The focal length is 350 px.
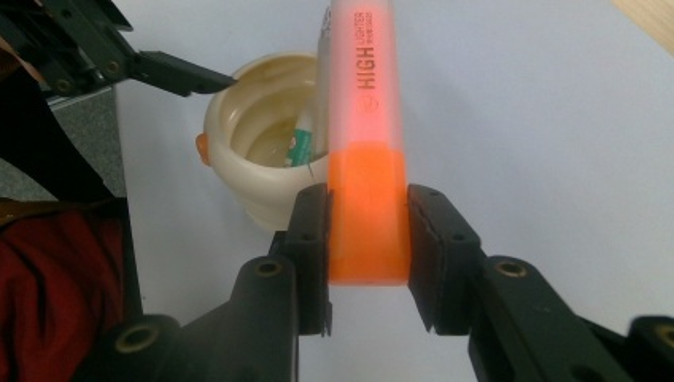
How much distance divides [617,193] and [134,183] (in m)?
0.389

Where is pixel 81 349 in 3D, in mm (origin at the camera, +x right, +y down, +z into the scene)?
(-214, 134, 289)

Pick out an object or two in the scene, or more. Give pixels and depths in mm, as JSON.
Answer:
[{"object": "cream cup", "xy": [240, 182], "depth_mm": 182}, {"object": "pink-orange highlighter", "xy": [361, 104], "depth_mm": 95}]

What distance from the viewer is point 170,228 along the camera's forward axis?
0.890 ft

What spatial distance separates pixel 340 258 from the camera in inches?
3.27

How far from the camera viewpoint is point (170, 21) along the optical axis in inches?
14.62

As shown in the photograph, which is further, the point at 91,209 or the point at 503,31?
the point at 91,209

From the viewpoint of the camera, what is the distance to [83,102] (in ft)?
3.951

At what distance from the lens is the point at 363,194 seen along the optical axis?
85 millimetres

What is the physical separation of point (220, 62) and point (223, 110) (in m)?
0.168

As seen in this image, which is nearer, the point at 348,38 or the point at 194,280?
the point at 348,38

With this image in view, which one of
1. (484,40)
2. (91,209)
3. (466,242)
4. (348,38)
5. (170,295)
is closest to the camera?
(466,242)

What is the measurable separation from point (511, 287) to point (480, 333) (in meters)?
0.011

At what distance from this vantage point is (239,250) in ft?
0.857

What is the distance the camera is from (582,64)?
0.319 metres

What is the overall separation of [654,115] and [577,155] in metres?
0.082

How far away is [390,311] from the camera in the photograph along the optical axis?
238mm

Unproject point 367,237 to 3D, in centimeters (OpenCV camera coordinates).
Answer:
(0.8, 1.2, 8.5)
